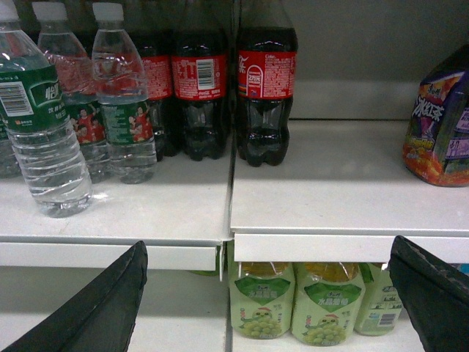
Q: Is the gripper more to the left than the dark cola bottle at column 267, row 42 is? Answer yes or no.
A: Yes.
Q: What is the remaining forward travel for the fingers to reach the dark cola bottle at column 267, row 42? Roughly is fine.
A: 33 centimeters.
